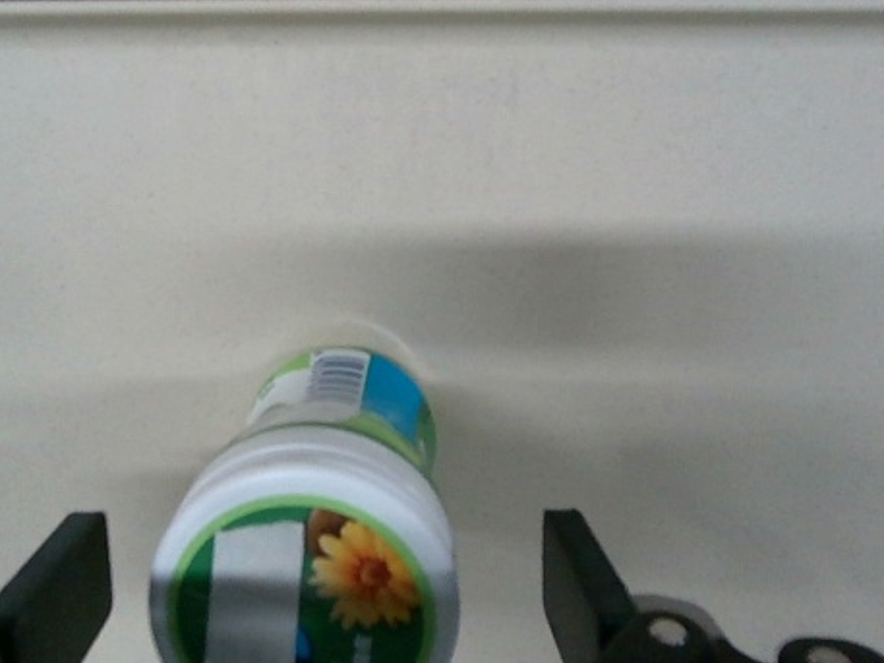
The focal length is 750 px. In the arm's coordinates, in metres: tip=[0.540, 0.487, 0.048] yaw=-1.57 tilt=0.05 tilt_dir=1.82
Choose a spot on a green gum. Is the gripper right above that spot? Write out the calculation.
Green gum: pixel (312, 592)
Spot straight below the gripper: (329, 517)
Gap right in the picture ≈ 0.000 m
Gap up in the picture ≈ 0.001 m
Picture right, in the arm's axes = (cos(yaw), sin(yaw)) = (cos(-1.57), sin(-1.57)) = (0.001, -1.000)
Picture up, in the arm's axes = (-sin(yaw), cos(yaw)) = (1.000, 0.001)
Move = gap right × picture right + gap up × picture up = 0.000 × (0.001, -1.000) + 0.001 × (1.000, 0.001) = (0.001, 0.000) m
New position = tip + move = (0.540, 0.487) + (0.001, 0.000) = (0.541, 0.487) m
Distance to move = √(0.001² + 0.000²) = 0.001 m
Lined up (within 0.02 m)? 0.001 < 0.02, so yes
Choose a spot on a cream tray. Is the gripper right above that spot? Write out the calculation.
Cream tray: pixel (39, 186)
Spot straight below the gripper: (329, 517)
Gap right in the picture ≈ -0.083 m
Gap up in the picture ≈ 0.069 m
Picture right, in the arm's axes = (cos(yaw), sin(yaw)) = (cos(-1.57), sin(-1.57)) = (0.001, -1.000)
Picture up, in the arm's axes = (-sin(yaw), cos(yaw)) = (1.000, 0.001)
Move = gap right × picture right + gap up × picture up = -0.083 × (0.001, -1.000) + 0.069 × (1.000, 0.001) = (0.069, 0.083) m
New position = tip + move = (0.540, 0.487) + (0.069, 0.083) = (0.609, 0.570) m
Distance to move = √(0.069² + 0.083²) = 0.108 m
Lined up (within 0.02 m)? 0.108 ≥ 0.02, so no
